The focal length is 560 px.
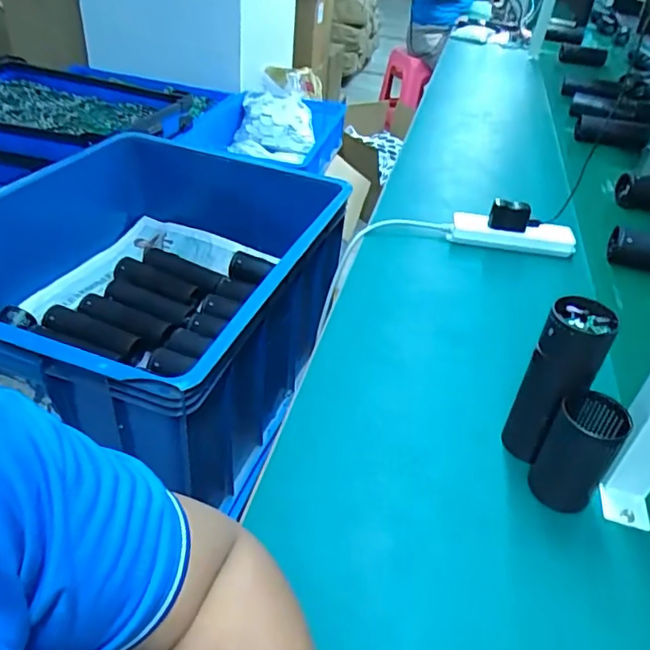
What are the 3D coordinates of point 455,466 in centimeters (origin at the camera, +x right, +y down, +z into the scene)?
(12.4, 13.5, 53.3)

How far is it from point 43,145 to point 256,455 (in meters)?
0.90

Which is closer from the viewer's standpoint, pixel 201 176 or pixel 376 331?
pixel 376 331

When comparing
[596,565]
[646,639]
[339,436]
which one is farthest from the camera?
[339,436]

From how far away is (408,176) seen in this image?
3.656ft

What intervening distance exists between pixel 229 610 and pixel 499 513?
0.28m

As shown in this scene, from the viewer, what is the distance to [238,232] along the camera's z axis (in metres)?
1.11

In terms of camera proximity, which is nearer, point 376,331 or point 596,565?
point 596,565

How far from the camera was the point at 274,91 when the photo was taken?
196.7 cm

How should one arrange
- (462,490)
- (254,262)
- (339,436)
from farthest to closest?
1. (254,262)
2. (339,436)
3. (462,490)

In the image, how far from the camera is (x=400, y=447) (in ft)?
1.81

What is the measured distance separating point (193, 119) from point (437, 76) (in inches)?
31.95

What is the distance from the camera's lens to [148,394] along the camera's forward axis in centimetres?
59.2

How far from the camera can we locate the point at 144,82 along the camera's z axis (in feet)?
5.93

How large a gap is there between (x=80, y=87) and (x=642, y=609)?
68.53 inches

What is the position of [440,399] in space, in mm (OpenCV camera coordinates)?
(123, 80, 598)

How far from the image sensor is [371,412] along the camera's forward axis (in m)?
0.59

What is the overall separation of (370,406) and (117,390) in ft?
0.89

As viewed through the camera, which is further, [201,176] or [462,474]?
[201,176]

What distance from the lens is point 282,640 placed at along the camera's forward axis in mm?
313

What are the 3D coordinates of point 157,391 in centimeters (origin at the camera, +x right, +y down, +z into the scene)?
(-17.5, 7.0, 58.6)

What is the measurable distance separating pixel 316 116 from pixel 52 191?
3.372 ft

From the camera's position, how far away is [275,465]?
21.36 inches
